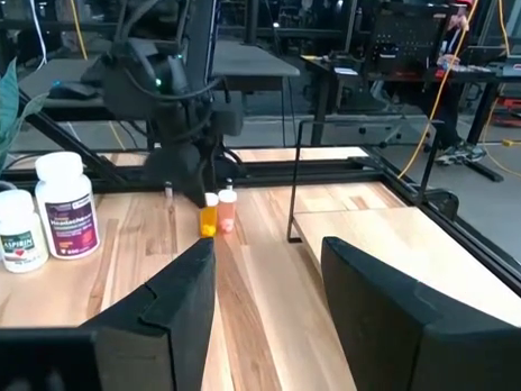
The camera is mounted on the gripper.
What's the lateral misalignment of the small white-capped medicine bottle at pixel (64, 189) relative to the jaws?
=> Left by 21.9 cm
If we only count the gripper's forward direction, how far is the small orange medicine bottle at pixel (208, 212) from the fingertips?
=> 38.1 cm
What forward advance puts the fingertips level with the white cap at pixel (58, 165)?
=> 31.5 cm
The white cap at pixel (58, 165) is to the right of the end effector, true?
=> No
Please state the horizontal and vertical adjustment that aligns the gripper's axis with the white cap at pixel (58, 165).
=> Left by 22.5 cm and down by 6.8 cm
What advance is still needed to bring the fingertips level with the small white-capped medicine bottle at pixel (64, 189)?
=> 30.5 cm
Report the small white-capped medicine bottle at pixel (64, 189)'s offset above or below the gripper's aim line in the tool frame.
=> Down by 9.4 cm
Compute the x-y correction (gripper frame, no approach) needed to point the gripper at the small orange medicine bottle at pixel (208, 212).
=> Left by 5.6 cm and down by 15.9 cm
